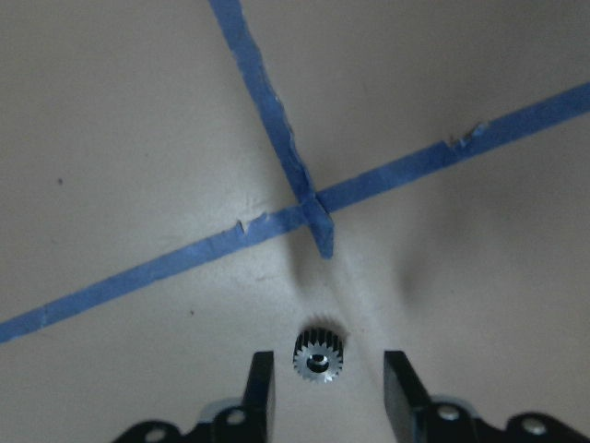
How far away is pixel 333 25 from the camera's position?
14.8 centimetres

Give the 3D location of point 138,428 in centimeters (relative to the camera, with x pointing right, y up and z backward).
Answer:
(-3.9, -5.1, -10.4)

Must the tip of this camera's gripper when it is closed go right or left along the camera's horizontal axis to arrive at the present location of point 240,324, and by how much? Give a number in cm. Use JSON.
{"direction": "left", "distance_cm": 3.8}

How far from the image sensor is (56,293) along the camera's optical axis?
195mm

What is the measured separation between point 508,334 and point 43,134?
210 mm

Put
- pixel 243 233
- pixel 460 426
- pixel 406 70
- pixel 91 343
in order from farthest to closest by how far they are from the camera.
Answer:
pixel 91 343 → pixel 243 233 → pixel 406 70 → pixel 460 426

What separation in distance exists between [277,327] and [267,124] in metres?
0.09

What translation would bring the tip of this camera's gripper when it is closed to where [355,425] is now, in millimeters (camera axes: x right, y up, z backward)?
(16, -39, -45)

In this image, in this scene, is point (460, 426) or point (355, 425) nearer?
point (460, 426)

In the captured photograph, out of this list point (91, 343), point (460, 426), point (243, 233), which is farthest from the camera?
point (91, 343)

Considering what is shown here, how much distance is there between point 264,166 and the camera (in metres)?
0.17

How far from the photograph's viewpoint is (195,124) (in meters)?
0.16

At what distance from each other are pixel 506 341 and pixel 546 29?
0.404 feet

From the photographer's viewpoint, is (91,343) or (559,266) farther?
(91,343)

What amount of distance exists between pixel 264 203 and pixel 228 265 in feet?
0.11

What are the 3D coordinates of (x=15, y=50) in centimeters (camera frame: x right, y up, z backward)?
(-10.9, 6.4, -16.1)

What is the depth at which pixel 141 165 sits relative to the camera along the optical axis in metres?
0.17

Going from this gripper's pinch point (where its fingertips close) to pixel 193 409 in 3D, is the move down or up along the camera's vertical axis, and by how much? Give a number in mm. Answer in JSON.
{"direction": "down", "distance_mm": 34}

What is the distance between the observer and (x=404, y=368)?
140 millimetres

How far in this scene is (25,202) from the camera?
182 mm

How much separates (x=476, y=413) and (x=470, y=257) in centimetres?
7.7

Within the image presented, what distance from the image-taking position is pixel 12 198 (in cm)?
18.2

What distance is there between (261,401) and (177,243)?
0.08 meters

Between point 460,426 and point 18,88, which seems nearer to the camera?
point 460,426

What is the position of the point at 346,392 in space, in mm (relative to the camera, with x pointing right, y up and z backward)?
(21, -81, -199)

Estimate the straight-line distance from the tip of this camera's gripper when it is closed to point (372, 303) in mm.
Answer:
39

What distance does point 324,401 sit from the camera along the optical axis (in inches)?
7.94
